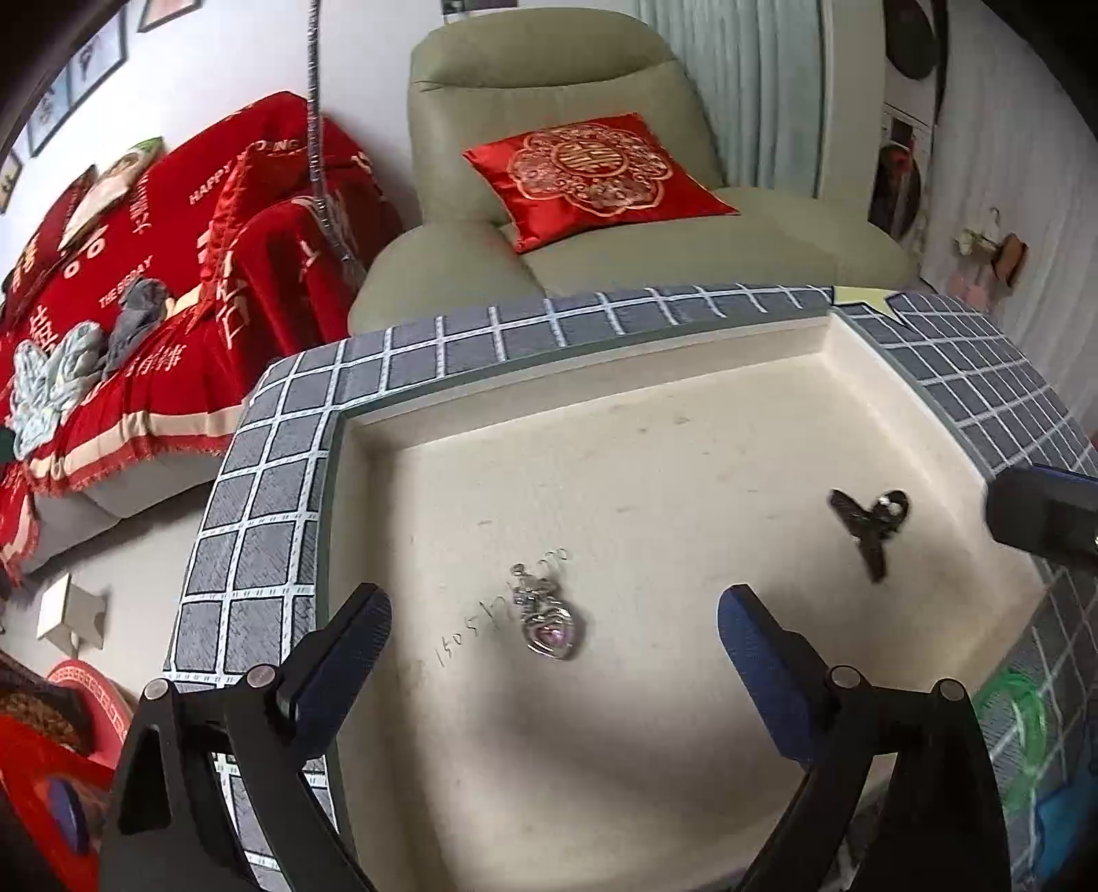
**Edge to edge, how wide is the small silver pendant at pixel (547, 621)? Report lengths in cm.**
1.6 cm

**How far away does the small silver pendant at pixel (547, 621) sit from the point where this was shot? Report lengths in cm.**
14.1 cm

